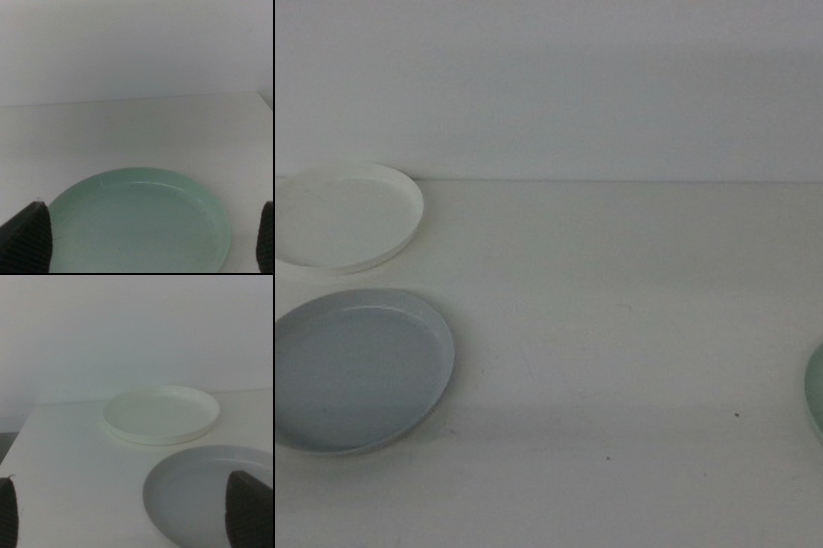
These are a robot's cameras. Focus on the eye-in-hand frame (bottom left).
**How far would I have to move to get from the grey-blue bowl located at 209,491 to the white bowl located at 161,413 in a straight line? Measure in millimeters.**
about 217 mm

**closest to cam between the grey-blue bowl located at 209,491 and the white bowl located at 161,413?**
the grey-blue bowl

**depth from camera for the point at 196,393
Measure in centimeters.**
about 62.7 cm

